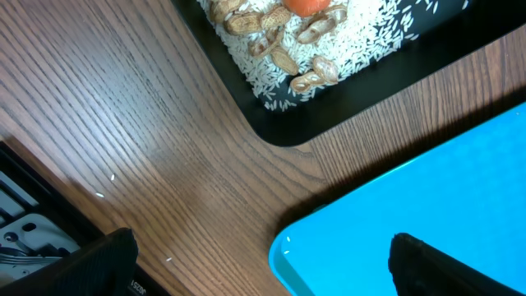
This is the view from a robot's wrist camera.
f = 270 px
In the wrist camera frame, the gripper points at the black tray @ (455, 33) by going up.
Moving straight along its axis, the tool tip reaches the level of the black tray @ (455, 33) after 11.6 centimetres.
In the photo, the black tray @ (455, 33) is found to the right of the gripper.
